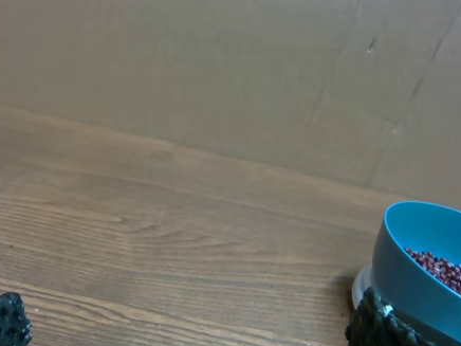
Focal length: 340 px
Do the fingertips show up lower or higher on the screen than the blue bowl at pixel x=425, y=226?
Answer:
Lower
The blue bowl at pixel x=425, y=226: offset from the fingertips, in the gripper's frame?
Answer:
Right: 24.8 cm; down: 12.4 cm; forward: 24.3 cm
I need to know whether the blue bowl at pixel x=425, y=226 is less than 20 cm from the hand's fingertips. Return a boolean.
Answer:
False
